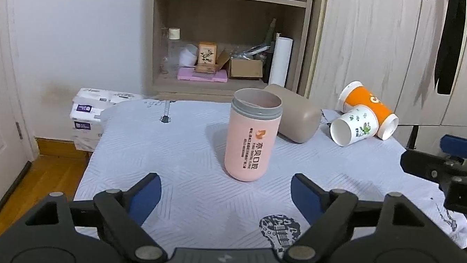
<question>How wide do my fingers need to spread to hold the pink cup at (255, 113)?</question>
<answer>5.8cm</answer>
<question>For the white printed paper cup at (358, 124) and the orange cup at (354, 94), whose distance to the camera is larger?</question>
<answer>The orange cup</answer>
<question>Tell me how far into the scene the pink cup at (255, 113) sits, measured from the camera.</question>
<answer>28.8cm</answer>
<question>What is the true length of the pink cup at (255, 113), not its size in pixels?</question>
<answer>12.0cm</answer>
